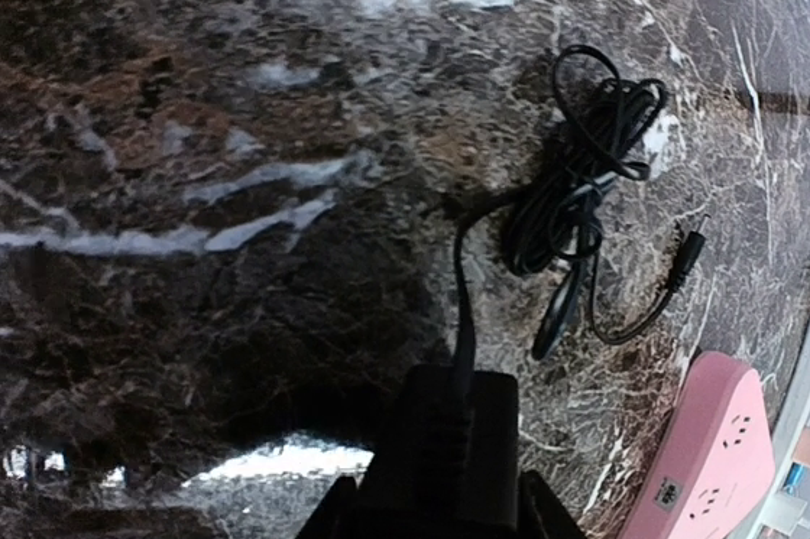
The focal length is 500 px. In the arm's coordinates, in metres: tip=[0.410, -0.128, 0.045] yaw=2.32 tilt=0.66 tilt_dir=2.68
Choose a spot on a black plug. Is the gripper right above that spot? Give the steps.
Black plug: at (454, 448)
Where the gripper would land: (370, 434)
Error right in the picture ≈ -0.003 m
Error up in the picture ≈ 0.019 m (measured in the arm's xy plane; from this camera angle, the point appears below the landing spot)
Picture right, in the arm's axes = (cos(yaw), sin(yaw)) = (cos(2.32), sin(2.32)) = (-0.681, 0.732)
Picture up, in the arm's axes = (-sin(yaw), cos(yaw)) = (-0.732, -0.681)
Move = error right × picture right + error up × picture up = -0.003 × (-0.681, 0.732) + 0.019 × (-0.732, -0.681) = (-0.012, -0.015) m
Target = tip + move = (0.410, -0.128) + (-0.012, -0.015) = (0.398, -0.143) m
Length of the move = √((-0.012)² + (-0.015)²) = 0.019 m
Lined up (within 0.02 m)? 0.019 < 0.02, so yes
